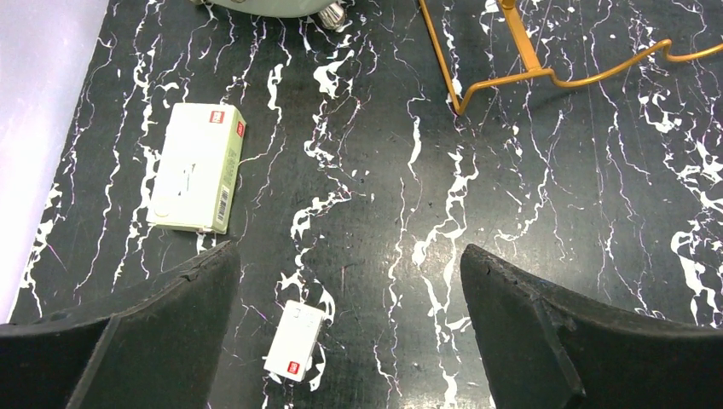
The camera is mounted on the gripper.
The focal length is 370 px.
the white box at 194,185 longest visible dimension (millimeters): 112
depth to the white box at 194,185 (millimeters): 304
